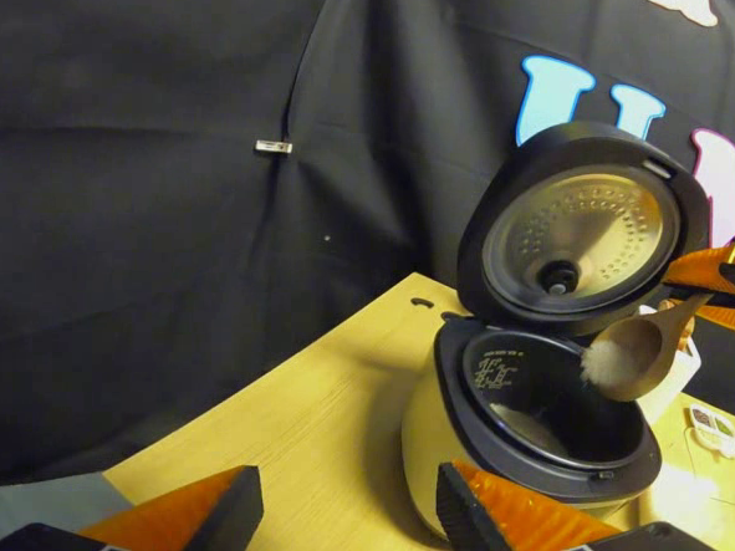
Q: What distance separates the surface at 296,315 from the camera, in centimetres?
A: roughly 108.9 cm
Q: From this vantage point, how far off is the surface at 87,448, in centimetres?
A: roughly 68.3 cm
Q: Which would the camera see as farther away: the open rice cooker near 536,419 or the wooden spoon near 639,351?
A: the open rice cooker
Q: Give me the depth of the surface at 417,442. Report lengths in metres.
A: roughly 0.328 m
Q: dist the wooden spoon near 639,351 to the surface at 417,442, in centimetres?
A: roughly 23.3 cm
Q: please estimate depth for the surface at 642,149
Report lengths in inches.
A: roughly 9.8 in
